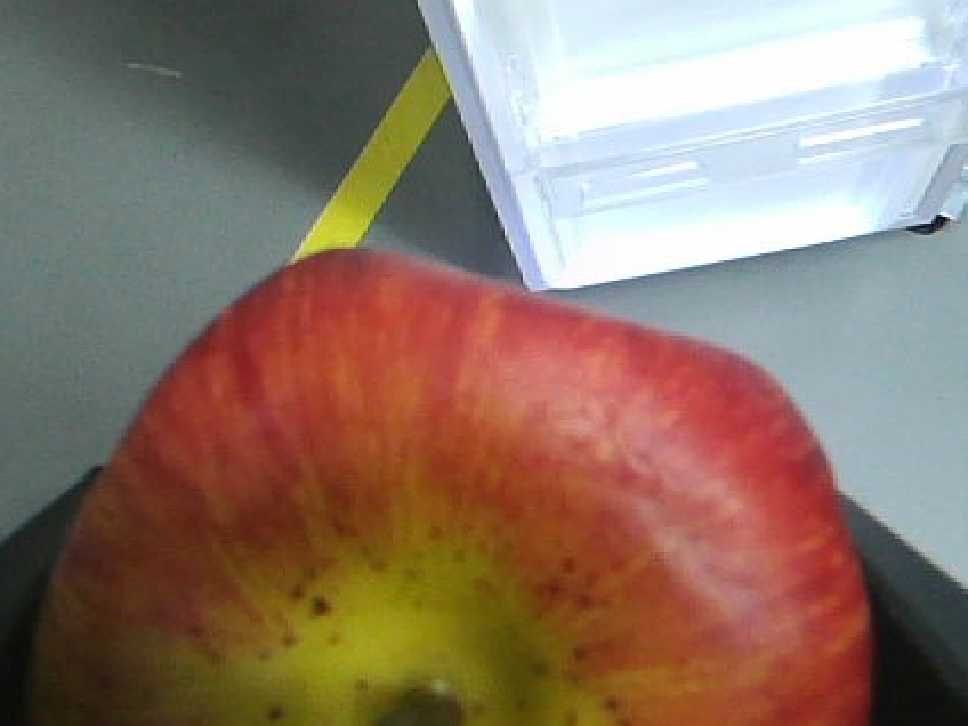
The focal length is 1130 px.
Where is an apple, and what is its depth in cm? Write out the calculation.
Pixel: (469, 535)
Edge pixels: (65, 552), (854, 552)
Size in the image = 854 − 65 = 789 px
Real size ≈ 6.5 cm
Distance from the camera = focal length × real size ÷ size in the image = 1130 × 6.5 ÷ 789 = 9.3 cm
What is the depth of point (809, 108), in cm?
71.7
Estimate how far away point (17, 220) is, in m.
1.319
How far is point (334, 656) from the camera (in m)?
0.085
